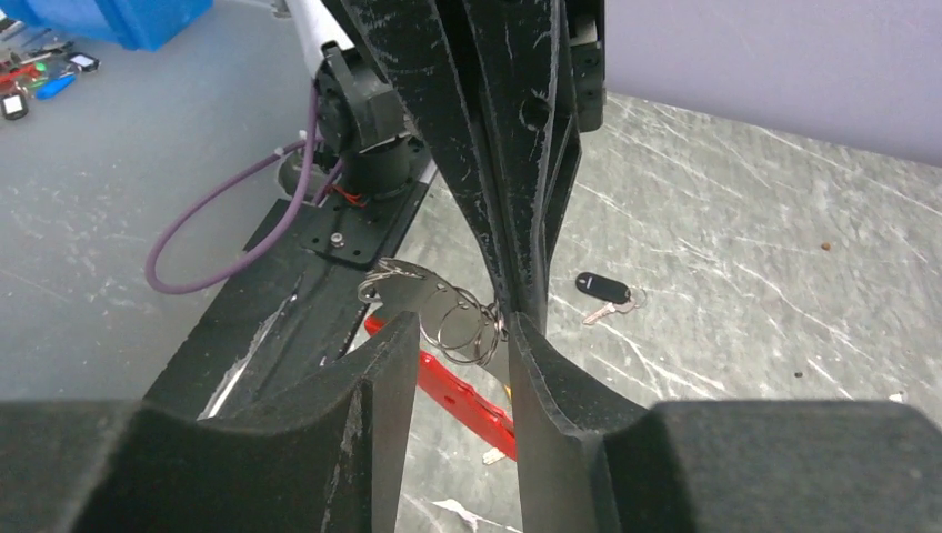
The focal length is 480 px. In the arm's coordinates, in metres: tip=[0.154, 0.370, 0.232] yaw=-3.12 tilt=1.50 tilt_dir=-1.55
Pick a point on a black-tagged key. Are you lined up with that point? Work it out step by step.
Black-tagged key: pixel (597, 285)
Where the gripper would land if lowered vertically: (449, 484)
Gap right in the image ≈ 0.124 m
Gap up in the image ≈ 0.165 m
Image right, in the arm's axes = (cos(yaw), sin(yaw)) = (cos(-3.12), sin(-3.12)) = (-1.000, -0.022)
Image up, in the arm's axes = (-sin(yaw), cos(yaw)) = (0.022, -1.000)
Move = gap right × image right + gap up × image up = 0.124 × (-1.000, -0.022) + 0.165 × (0.022, -1.000) = (-0.120, -0.168) m
New position = tip + move = (0.154, 0.370) + (-0.120, -0.168) = (0.034, 0.202) m
Length of the move = √((-0.120)² + (-0.168)²) = 0.206 m
Lined up (within 0.02 m)? 0.206 ≥ 0.02, so no
